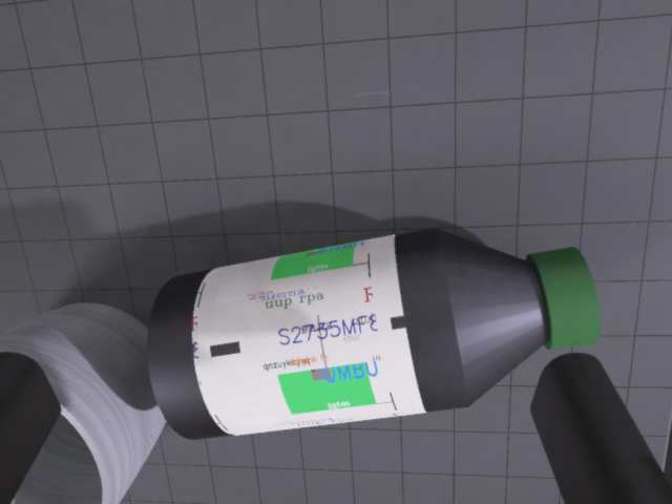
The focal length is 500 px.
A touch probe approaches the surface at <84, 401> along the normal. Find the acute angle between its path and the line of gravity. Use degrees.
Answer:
90 deg.
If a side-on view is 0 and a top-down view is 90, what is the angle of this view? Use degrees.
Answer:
71 deg.
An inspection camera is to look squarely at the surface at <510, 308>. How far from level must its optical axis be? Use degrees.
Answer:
53 deg.
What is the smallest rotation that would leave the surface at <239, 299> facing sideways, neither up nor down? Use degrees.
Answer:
37 deg.
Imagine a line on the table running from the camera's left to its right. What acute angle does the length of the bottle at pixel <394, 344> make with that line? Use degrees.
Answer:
13 deg.
